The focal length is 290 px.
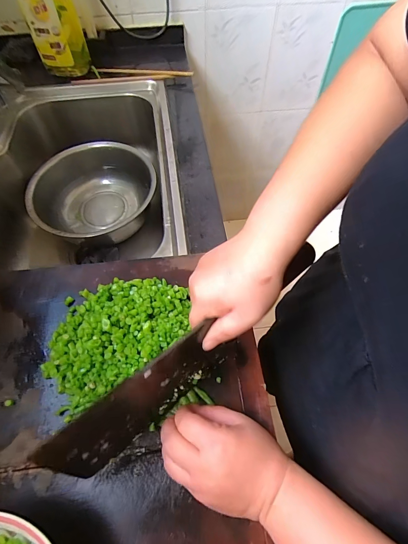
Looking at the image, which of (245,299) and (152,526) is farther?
(152,526)

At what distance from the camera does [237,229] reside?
5.179ft

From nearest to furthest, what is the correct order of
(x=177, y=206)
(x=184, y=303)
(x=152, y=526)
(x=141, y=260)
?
(x=152, y=526)
(x=184, y=303)
(x=141, y=260)
(x=177, y=206)

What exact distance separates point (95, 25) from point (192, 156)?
57.2 centimetres

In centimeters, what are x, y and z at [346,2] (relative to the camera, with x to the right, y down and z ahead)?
(38.8, -73.3, 78.9)

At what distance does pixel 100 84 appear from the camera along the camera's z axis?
0.73 m

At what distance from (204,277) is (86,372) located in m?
0.17

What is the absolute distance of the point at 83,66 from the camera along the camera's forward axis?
29.77 inches

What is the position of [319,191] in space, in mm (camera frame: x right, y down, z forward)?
(97, -67, 242)

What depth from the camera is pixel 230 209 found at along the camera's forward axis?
54.85 inches

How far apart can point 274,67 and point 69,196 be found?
2.445ft

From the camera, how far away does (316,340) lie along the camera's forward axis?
0.28 metres

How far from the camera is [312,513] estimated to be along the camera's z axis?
218 millimetres

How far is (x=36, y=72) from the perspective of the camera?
2.866ft

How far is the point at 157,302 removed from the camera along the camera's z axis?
1.137 feet

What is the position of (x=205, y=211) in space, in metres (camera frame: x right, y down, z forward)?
(0.002, -0.105, 0.503)

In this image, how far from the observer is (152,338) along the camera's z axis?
0.32m

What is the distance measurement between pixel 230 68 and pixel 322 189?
91.2cm

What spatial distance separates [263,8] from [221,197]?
2.163ft

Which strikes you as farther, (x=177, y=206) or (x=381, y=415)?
(x=177, y=206)

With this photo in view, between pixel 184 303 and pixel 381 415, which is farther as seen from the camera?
pixel 184 303

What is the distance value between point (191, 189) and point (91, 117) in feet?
1.48

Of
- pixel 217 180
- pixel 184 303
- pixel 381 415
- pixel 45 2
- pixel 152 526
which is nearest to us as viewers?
pixel 381 415
